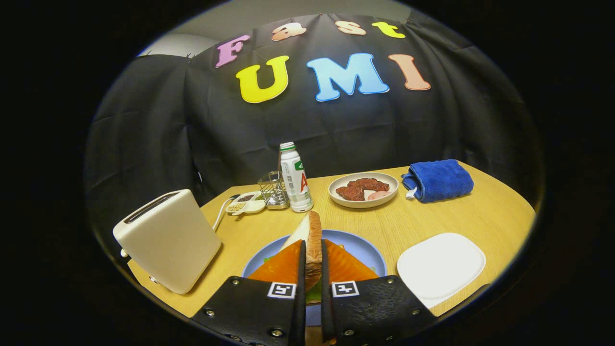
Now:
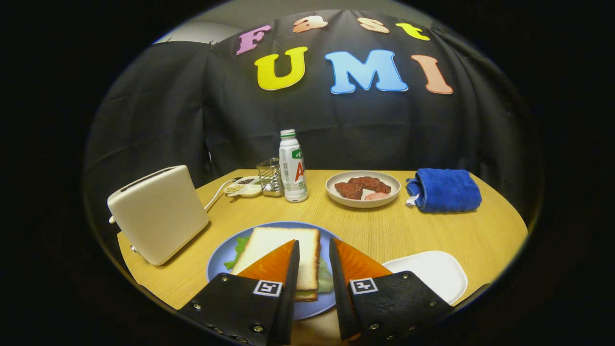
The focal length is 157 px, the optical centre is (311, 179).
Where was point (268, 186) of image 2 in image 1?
[271, 200]
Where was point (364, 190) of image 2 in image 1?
[365, 191]
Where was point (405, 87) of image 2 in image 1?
[386, 88]
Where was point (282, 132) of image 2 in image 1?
[282, 146]
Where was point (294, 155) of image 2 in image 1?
[297, 167]
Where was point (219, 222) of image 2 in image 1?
[232, 243]
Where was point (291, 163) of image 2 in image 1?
[295, 175]
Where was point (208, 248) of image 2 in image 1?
[229, 271]
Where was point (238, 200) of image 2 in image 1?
[243, 217]
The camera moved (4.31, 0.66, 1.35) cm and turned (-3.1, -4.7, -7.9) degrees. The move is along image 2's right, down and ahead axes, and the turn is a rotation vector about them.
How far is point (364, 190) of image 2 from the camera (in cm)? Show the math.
Match in image 1: (365, 191)
Lens distortion: small
Without the rotation = (365, 191) rotated by (3.1, 4.7, 7.9) degrees = (378, 191)
Disparity in x = 378 - 364 = 14 px
Pixels from centre = 378 - 311 = 67 px
Depth = (focal length · move right - pixels from centre · move ahead) / disparity = (157 · 4.31 - 67 · 1.35) / 14 = (676.67 - 90.45) / 14 = 586.22 / 14 = 41.9 cm
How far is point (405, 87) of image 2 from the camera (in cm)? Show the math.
Match in image 1: (386, 88)
Lens distortion: too large to triangulate
Estimated depth ≈ 49.0 cm
